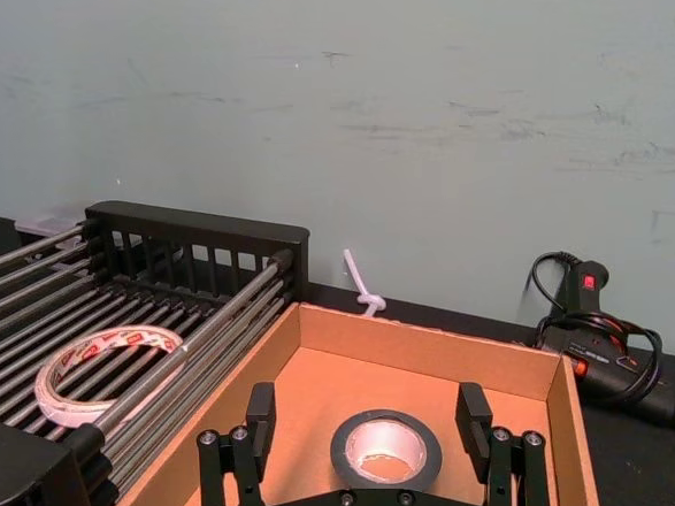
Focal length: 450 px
From the camera, how far is the surface at <159, 493>? In centimeters, please. 21.6 centimetres
which is nearer, the surface at <566, 266> or the surface at <562, 327> the surface at <562, 327>
Need depth of the surface at <351, 385> from the camera. In centimeters, please. 32.3 centimetres
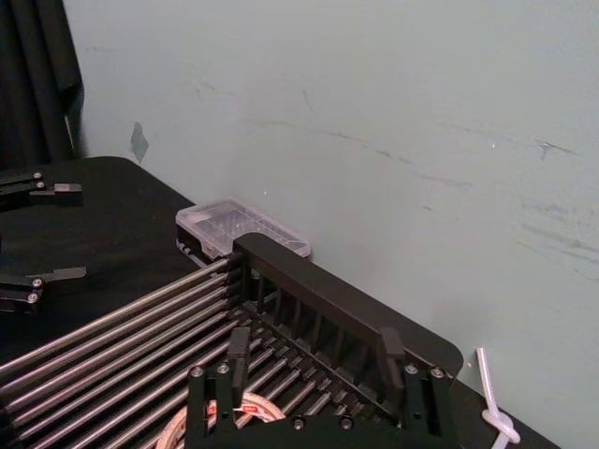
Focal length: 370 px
From the camera, how far is the surface at <314, 154>? In centimeters, please. 39.2 centimetres
which is nearer, the surface at <567, 72> or the surface at <374, 159> the surface at <567, 72>
Need depth of the surface at <419, 270> from the camera. In centimeters, please. 34.4 centimetres
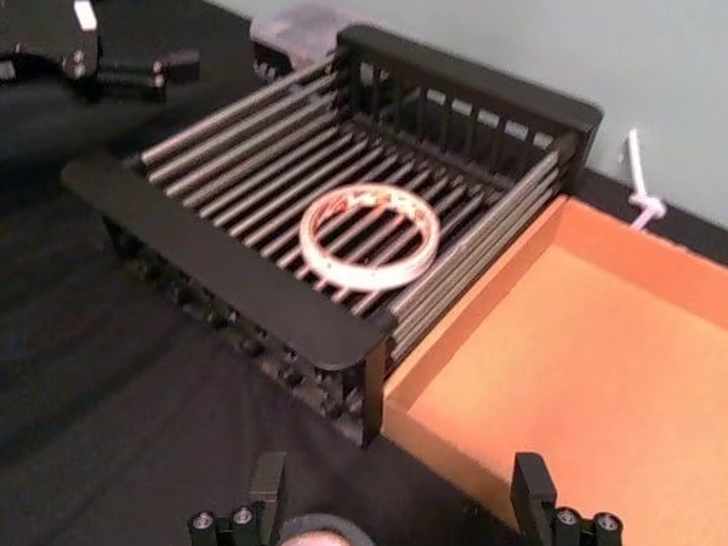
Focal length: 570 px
From the camera, how far is the surface at <159, 180>? In centimeters, please. 36.3 centimetres
which is nearer, the surface at <163, 273> or the surface at <82, 386> the surface at <82, 386>
Need depth of the surface at <249, 56> from the camera. In centimeters, please. 60.9 centimetres
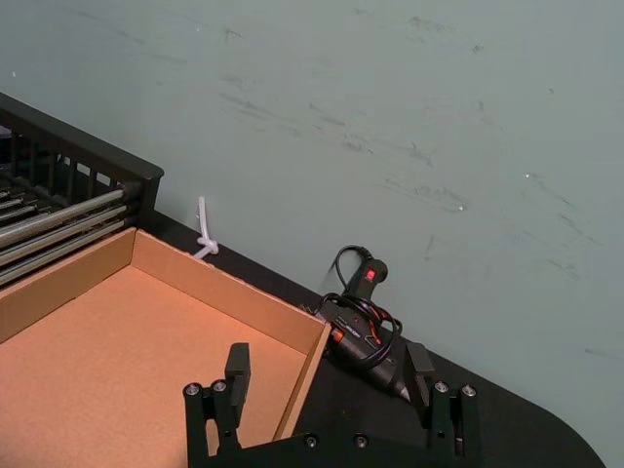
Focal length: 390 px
From the camera, how far is the surface at <293, 326>? In centimeters, please. 33.5 centimetres
Need depth of the surface at <381, 424> from the camera. In centimeters, please. 30.4 centimetres
